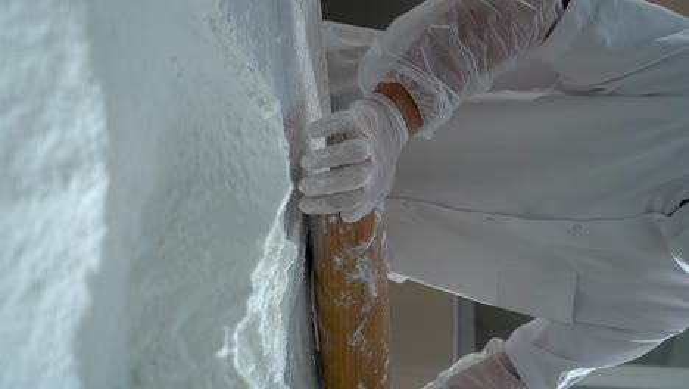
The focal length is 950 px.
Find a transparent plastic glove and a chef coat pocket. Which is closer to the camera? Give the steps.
Transparent plastic glove: at (354, 159), depth ≈ 107.2 cm
Chef coat pocket: at (538, 292), depth ≈ 141.4 cm
Depths: 107.2 < 141.4
Closer to the camera: transparent plastic glove
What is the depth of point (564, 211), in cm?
138.6
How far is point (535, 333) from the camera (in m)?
1.498
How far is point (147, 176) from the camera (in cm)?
69.5
